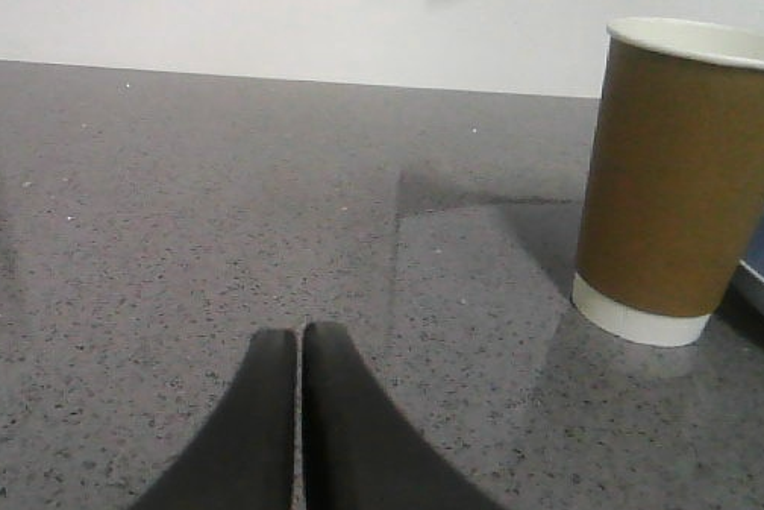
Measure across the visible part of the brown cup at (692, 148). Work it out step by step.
Physical size ≈ 14.5 cm
Edges: (665, 344), (710, 24)
Size in pixels = √((710 − 665)² + (344 − 24)²) = 323 px
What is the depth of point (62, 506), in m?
0.204
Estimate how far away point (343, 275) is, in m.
0.338
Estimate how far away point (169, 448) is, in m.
0.227
